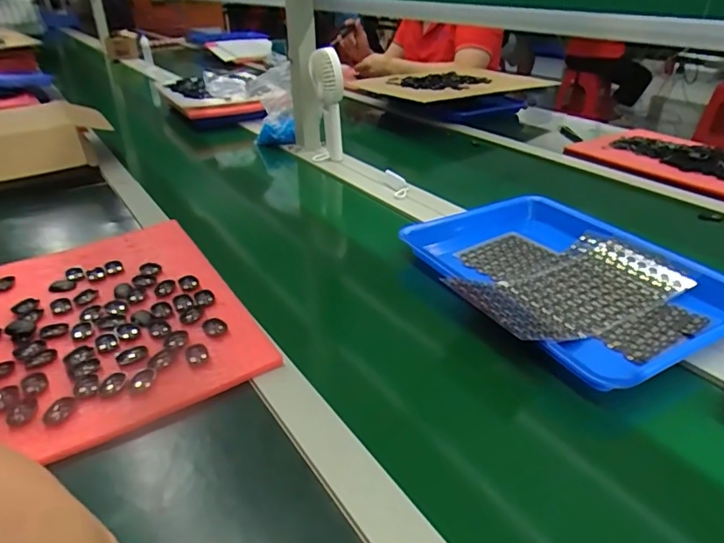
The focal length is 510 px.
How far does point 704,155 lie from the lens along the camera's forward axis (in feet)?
3.070

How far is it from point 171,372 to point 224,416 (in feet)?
0.239

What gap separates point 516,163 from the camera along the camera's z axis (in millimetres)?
1090

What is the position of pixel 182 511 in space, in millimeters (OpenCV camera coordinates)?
(-125, 166, 354)

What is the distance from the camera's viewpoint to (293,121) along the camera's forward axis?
1.071 m

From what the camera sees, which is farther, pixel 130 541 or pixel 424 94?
pixel 424 94

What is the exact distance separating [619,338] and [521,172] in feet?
2.125

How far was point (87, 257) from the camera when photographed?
2.114 feet

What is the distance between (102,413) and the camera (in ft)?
1.360

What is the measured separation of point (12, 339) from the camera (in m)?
0.494

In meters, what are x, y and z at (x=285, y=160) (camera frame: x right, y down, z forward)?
(-0.161, -0.234, 1.078)

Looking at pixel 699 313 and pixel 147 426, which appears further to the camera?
pixel 699 313

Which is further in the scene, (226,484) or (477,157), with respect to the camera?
(477,157)

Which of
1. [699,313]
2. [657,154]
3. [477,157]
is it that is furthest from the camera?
[477,157]

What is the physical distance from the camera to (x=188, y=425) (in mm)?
416

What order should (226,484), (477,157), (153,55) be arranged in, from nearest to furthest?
(226,484)
(477,157)
(153,55)

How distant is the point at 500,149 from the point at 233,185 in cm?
68.0

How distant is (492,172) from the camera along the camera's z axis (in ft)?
3.639

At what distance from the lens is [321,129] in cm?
103.9

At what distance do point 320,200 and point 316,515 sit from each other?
0.770m

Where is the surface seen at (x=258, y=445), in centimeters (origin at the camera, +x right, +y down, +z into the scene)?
(-8.1, 13.6, 39.8)

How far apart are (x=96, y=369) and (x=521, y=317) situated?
1.305 ft

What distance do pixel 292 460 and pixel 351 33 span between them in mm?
1566
